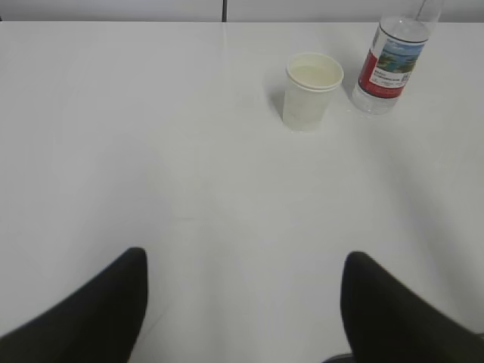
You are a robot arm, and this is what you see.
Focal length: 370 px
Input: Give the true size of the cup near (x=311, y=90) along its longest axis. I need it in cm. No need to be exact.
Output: Roughly 10 centimeters at its longest.
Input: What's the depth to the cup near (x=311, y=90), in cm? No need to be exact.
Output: About 44 centimeters from the camera.
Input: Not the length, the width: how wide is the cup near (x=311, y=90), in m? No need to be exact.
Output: I'd put it at 0.06 meters.
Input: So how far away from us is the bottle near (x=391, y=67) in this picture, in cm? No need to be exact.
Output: I'd estimate 48 centimeters.
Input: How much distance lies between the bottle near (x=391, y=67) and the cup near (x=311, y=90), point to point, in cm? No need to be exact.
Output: Roughly 12 centimeters in a straight line.
